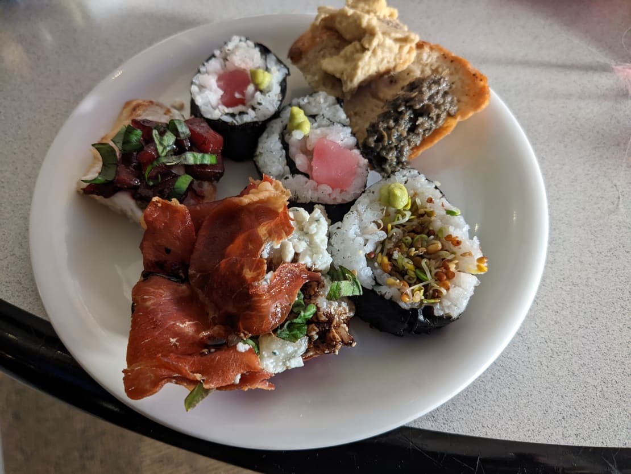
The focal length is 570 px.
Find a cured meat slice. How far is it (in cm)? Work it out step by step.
Location: (243, 261)
Edge pixels: (245, 337), (250, 182)
Apparent span = √((250 − 245)² + (337 − 182)²) = 155 px
Real span ≈ 4.9 cm
Distance from the camera = focal length × real span / apparent span = 570 × 4.9 / 155 = 18.0 cm
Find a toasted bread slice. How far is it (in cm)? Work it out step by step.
Location: (391, 82)
Edge pixels: (290, 57), (488, 99)
Apparent span = √((488 − 290)² + (99 − 57)²) = 202 px
Real span ≈ 8.3 cm
Distance from the camera = focal length × real span / apparent span = 570 × 8.3 / 202 = 23.4 cm
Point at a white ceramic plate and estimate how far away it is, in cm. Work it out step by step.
Location: (329, 383)
Edge pixels: (30, 231), (530, 303)
Apparent span = √((530 − 30)² + (303 − 231)²) = 505 px
Real span ≈ 17.9 cm
Distance from the camera = focal length × real span / apparent span = 570 × 17.9 / 505 = 20.2 cm
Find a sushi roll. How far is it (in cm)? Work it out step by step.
Location: (408, 255)
Edge pixels: (379, 181), (437, 326)
Apparent span = √((437 − 379)² + (326 − 181)²) = 156 px
Real span ≈ 5.5 cm
Distance from the camera = focal length × real span / apparent span = 570 × 5.5 / 156 = 20.1 cm
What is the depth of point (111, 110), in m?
0.234
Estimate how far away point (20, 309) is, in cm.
20.7
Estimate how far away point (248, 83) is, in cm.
23.8
